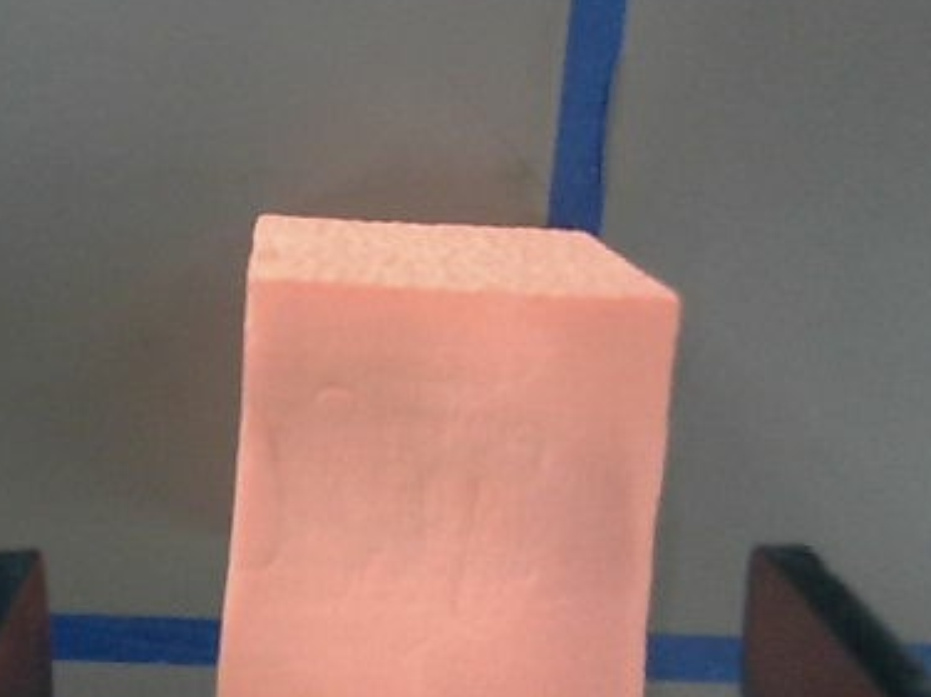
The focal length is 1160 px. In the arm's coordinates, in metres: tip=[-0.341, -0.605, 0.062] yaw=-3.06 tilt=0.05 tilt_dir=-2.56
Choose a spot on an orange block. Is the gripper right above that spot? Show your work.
Orange block: pixel (455, 425)
Spot straight below the gripper: (389, 569)
Error right in the image ≈ 0.009 m
Error up in the image ≈ 0.021 m
Image right, in the arm's axes = (cos(yaw), sin(yaw)) = (cos(-3.06), sin(-3.06)) = (-0.997, -0.082)
Image up, in the arm's axes = (-sin(yaw), cos(yaw)) = (0.082, -0.997)
Move = error right × image right + error up × image up = 0.009 × (-0.997, -0.082) + 0.021 × (0.082, -0.997) = (-0.007, -0.022) m
Target = tip + move = (-0.341, -0.605) + (-0.007, -0.022) = (-0.348, -0.627) m
Distance to move = √((-0.007)² + (-0.022)²) = 0.023 m
Lined up (within 0.02 m)? 0.023 ≥ 0.02, so no
